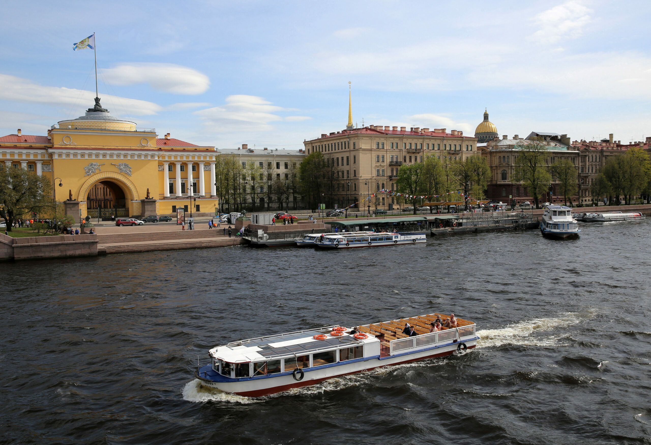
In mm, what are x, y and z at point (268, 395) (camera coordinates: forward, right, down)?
(17031, -1836, 5586)

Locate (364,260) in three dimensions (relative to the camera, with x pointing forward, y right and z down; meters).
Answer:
(44.50, 3.32, 3.18)

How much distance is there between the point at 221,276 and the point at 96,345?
14.8 meters

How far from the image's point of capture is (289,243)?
54875 mm

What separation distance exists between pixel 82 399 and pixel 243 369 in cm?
547

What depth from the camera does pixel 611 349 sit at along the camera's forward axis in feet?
68.4

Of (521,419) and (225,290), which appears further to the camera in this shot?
(225,290)

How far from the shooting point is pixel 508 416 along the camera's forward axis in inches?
628

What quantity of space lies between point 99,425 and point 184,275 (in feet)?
71.1

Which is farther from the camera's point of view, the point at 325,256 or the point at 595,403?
the point at 325,256

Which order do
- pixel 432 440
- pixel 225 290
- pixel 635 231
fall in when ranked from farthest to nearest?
pixel 635 231 > pixel 225 290 > pixel 432 440

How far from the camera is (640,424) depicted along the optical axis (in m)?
15.4

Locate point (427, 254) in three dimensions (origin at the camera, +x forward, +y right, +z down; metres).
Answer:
(47.53, 9.16, 2.87)

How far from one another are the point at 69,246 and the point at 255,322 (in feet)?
90.0

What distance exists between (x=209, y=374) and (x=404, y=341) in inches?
276

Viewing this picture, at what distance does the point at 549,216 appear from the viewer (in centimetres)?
6397

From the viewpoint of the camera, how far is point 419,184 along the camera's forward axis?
79.2 metres

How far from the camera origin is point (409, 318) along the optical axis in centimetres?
2231

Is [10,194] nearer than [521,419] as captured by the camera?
No

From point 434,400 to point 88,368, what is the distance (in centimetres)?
1261

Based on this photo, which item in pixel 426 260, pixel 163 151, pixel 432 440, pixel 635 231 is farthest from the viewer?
pixel 163 151

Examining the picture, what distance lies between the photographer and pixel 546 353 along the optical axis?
20.6 m

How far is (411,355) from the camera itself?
19484 millimetres
